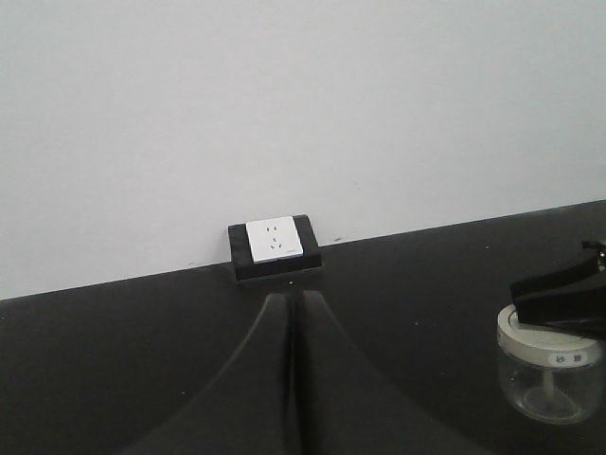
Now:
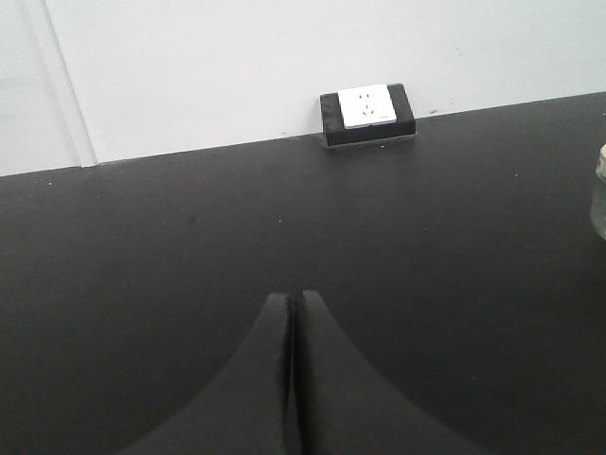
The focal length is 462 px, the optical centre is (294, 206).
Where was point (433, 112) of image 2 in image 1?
[336, 240]
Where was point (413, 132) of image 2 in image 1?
[320, 264]
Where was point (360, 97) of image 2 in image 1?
[267, 229]
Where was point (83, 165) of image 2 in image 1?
out of view
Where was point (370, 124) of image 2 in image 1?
[278, 258]
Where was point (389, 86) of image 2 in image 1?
[295, 218]
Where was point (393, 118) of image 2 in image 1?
[300, 251]
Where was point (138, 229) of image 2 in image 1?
[17, 408]
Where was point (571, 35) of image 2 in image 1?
[453, 171]
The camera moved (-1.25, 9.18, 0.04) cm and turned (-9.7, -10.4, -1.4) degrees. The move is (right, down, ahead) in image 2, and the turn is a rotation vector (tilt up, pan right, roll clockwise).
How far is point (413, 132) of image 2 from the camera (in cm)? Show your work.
Match in image 1: (320, 264)
Lens distortion: small
Without the rotation = (320, 264) rotated by (9.7, 10.4, 1.4) degrees = (405, 187)
Parallax in y = 187 - 132 = 55 px
Pixels from centre = 187 - 206 = -19 px
Depth = (focal length × move down - pixels from centre × move ahead) / parallax = (462 × 9.18 - (-19) × 0.04) / 55 = (4241.16 - (-0.76)) / 55 = 4241.92 / 55 = 77.1 cm
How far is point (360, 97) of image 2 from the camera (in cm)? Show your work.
Match in image 1: (267, 229)
Lens distortion: small
Without the rotation = (267, 229) rotated by (9.7, 10.4, 1.4) degrees = (352, 151)
Parallax in y = 151 - 97 = 54 px
Pixels from centre = 151 - 206 = -55 px
Depth = (focal length × move down - pixels from centre × move ahead) / parallax = (462 × 9.18 - (-55) × 0.04) / 54 = (4241.16 - (-2.2)) / 54 = 4243.36 / 54 = 78.6 cm
